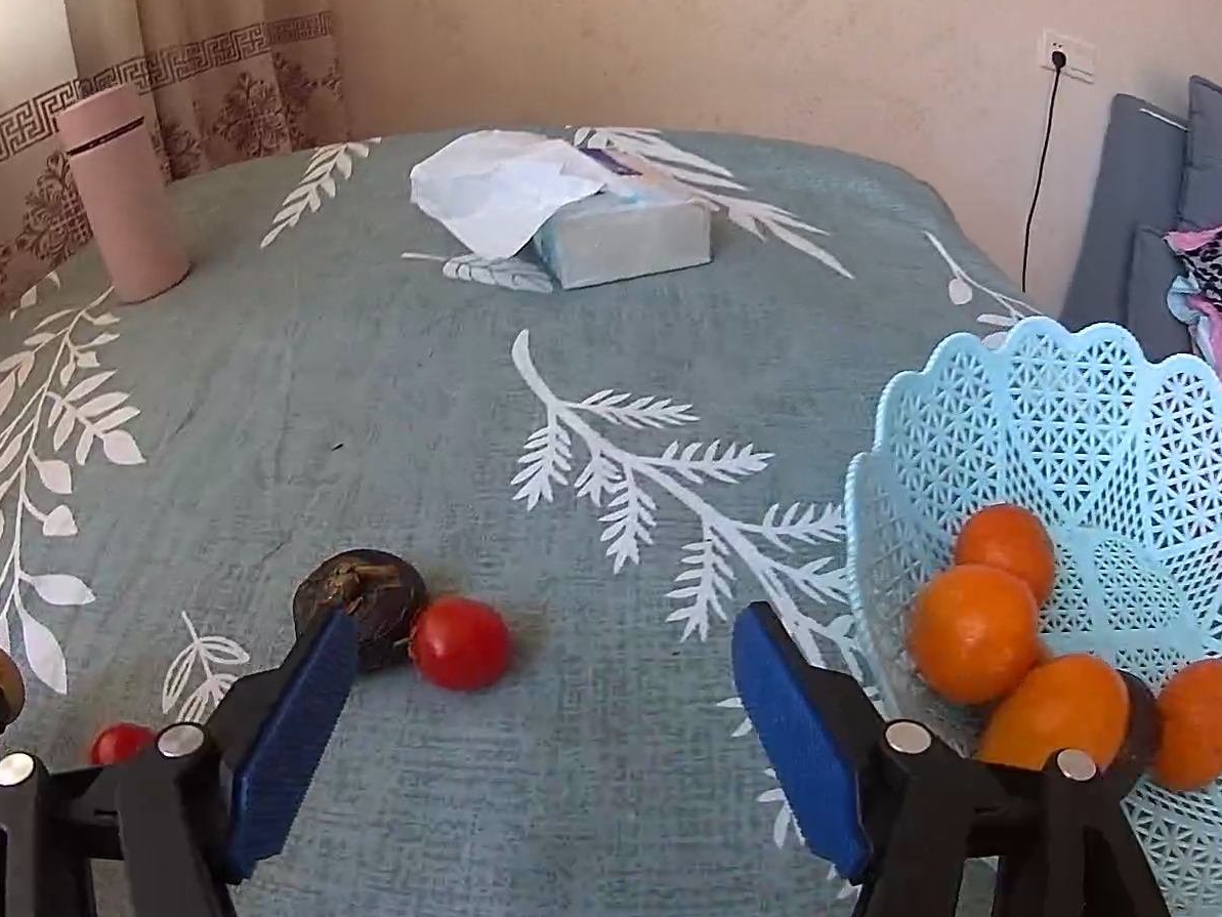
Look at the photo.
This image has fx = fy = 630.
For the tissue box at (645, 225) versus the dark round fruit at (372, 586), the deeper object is the tissue box.
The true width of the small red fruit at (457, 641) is 1.1in.
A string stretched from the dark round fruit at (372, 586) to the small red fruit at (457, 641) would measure 1.3in.
